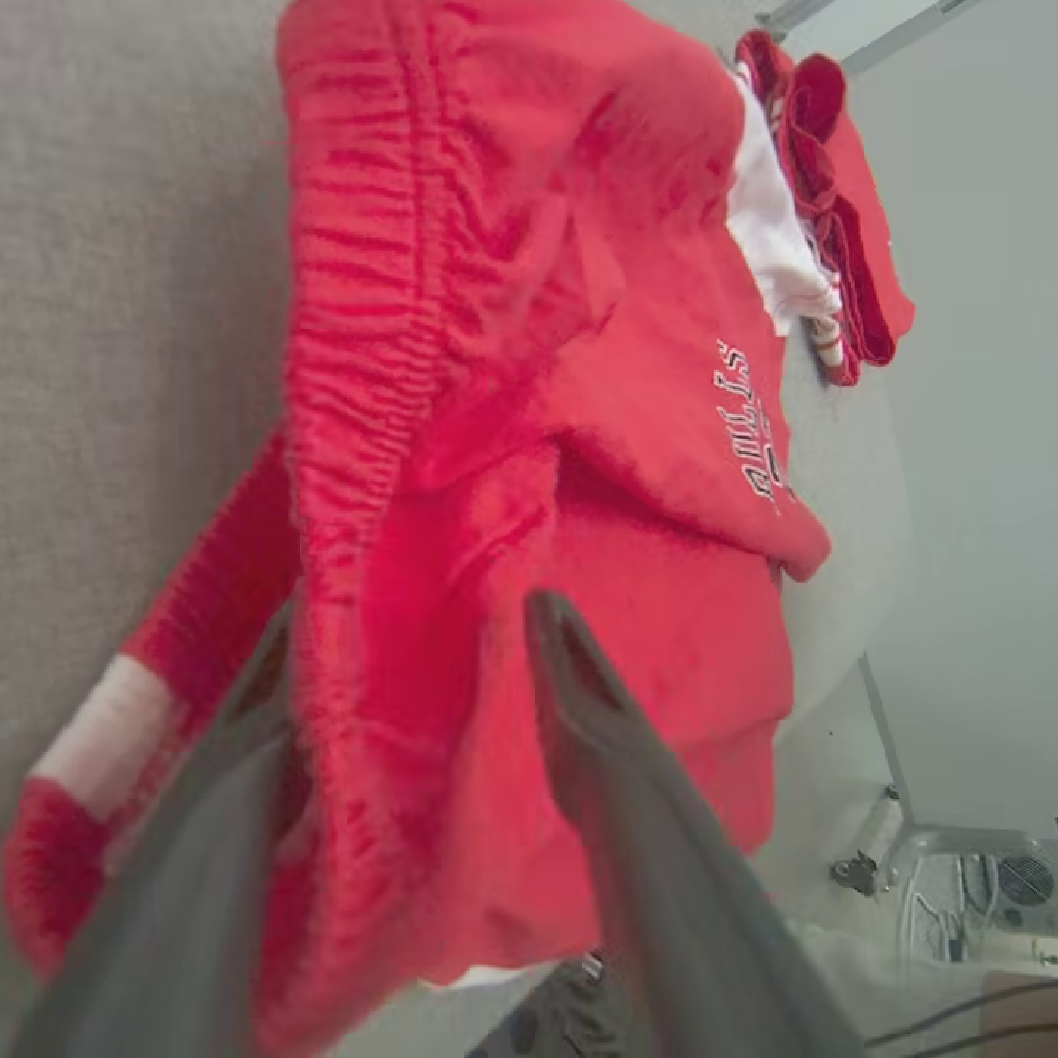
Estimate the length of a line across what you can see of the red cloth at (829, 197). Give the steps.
Physical span ~ 16.2 cm
Edges: (787, 54), (880, 365)
Apparent span = sqrt((880 - 787)**2 + (365 - 54)**2) = 325 px
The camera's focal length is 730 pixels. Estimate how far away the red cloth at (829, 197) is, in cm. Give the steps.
Distance = focal length * physical span / apparent span = 730 * 16.2 / 325 = 36.4 cm
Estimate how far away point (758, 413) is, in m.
0.24
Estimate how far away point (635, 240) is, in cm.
19.7
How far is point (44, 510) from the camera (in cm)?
10.7
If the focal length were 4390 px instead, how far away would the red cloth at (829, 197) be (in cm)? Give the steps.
Distance = focal length * physical span / apparent span = 4390 * 16.2 / 325 = 218.8 cm
